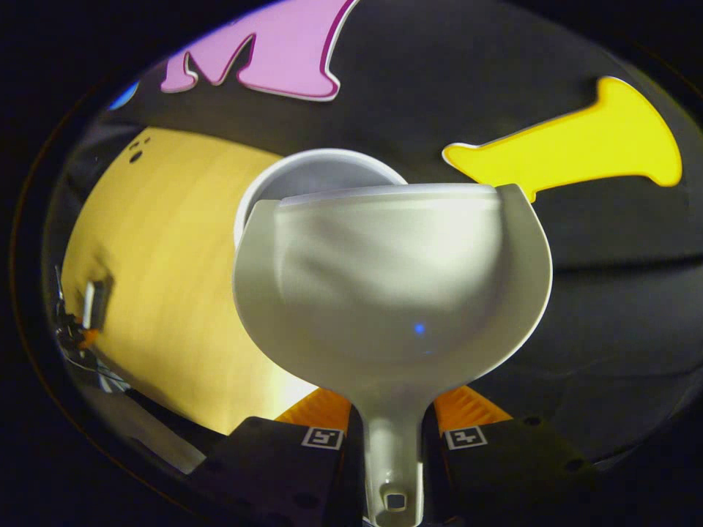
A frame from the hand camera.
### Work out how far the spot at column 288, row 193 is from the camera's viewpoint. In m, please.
0.298 m

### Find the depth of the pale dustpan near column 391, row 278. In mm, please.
165 mm

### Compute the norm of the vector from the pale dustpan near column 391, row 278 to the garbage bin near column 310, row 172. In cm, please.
21.5 cm

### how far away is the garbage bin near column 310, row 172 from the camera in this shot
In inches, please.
11.5 in

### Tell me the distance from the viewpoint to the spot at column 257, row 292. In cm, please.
16.1 cm

